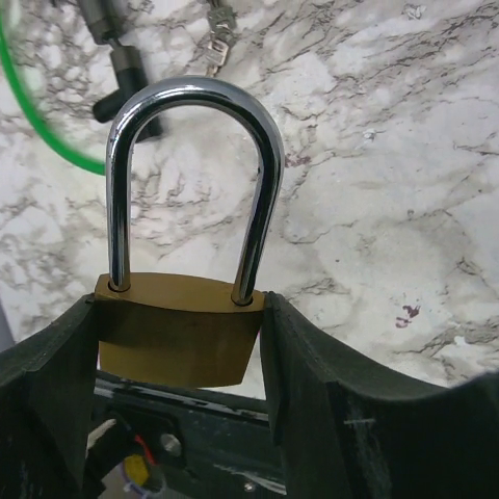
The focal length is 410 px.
Operator: Estimate depth: the brass padlock near (175, 329). I need it in mm. Answer in JSON.
Robot: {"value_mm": 135}
Operator: For my lab report, what is the width of the brass padlock near (175, 329)? I need it in mm. Answer in JSON.
Robot: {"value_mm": 47}
